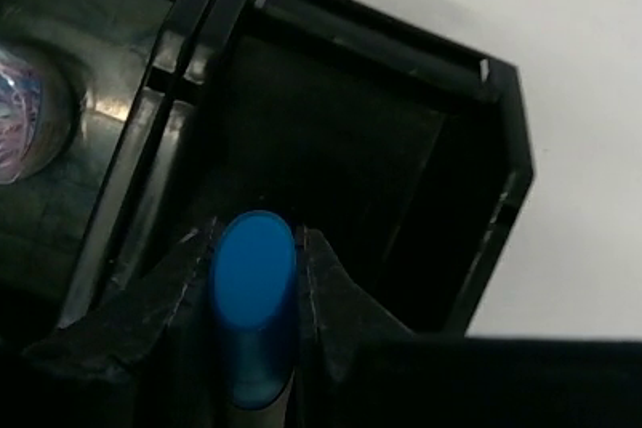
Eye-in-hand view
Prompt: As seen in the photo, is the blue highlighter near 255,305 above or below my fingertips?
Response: below

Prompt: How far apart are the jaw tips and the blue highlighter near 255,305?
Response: 1.5 in

